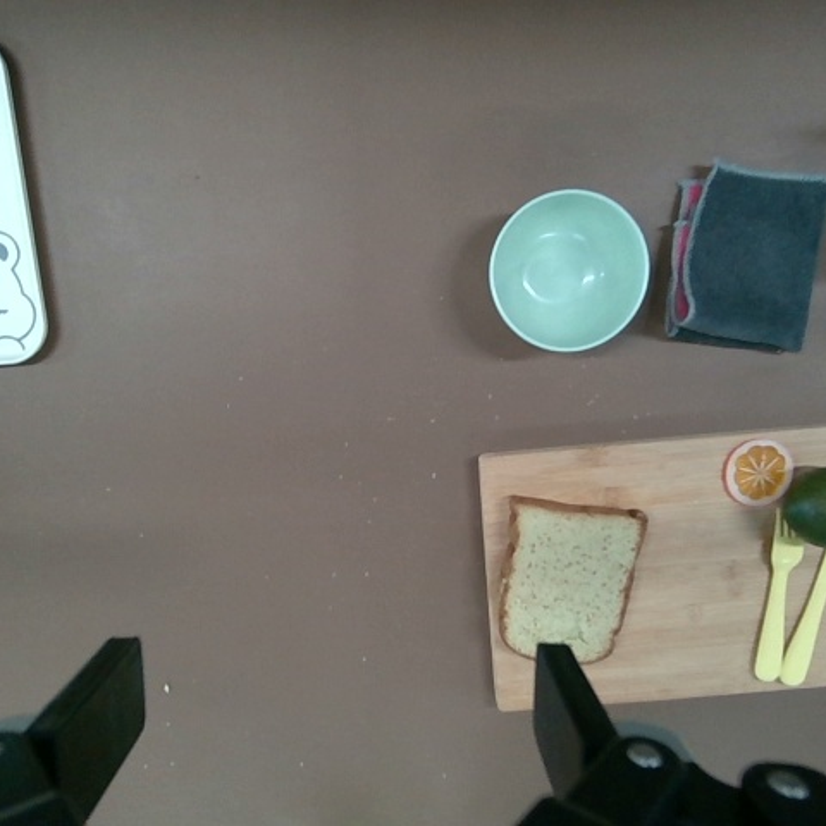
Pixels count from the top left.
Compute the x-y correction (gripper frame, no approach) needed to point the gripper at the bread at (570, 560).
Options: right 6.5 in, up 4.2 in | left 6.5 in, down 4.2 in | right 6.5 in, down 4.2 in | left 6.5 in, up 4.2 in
right 6.5 in, down 4.2 in

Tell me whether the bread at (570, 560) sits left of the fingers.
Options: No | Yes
No

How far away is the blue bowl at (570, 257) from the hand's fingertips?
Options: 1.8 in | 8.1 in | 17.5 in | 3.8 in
17.5 in

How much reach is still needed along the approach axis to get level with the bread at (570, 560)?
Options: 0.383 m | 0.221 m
0.383 m

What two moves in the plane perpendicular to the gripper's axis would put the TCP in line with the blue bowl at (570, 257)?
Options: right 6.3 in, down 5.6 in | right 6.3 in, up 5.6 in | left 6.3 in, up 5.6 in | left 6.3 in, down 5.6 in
right 6.3 in, up 5.6 in

